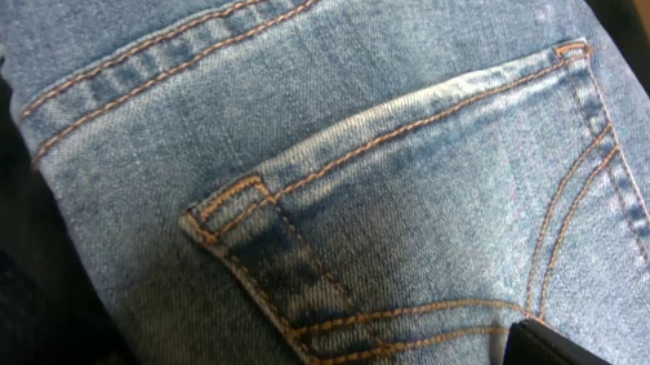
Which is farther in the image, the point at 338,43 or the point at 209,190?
the point at 338,43

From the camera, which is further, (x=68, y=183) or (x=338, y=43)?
(x=338, y=43)

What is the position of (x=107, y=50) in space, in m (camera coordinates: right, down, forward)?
(-0.044, -0.027, 0.086)

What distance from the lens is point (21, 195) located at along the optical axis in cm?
8.7

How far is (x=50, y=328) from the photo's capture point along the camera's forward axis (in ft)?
0.276

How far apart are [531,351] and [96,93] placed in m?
0.102

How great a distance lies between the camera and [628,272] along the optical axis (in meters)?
0.128

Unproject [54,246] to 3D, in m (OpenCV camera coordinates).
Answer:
(-0.055, 0.013, 0.087)

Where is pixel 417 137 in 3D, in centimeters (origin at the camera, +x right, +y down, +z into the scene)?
(2.3, -1.1, 10.4)

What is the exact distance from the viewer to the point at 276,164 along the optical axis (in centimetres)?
9.0

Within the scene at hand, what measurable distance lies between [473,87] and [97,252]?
0.334 ft

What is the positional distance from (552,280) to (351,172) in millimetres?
73

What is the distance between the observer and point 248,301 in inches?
3.25

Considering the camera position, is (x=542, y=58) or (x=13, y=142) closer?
(x=13, y=142)

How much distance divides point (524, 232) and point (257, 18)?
9.2cm

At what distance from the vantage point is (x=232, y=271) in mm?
83

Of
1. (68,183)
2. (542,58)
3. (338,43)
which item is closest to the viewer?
(68,183)

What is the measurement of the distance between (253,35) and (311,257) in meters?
0.051

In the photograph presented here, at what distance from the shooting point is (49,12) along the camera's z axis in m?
0.086

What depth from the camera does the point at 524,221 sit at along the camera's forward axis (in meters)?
0.119

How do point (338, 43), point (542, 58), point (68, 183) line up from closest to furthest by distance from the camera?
point (68, 183) < point (338, 43) < point (542, 58)

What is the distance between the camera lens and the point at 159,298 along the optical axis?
8.0cm

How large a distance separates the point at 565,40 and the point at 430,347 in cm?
11.6
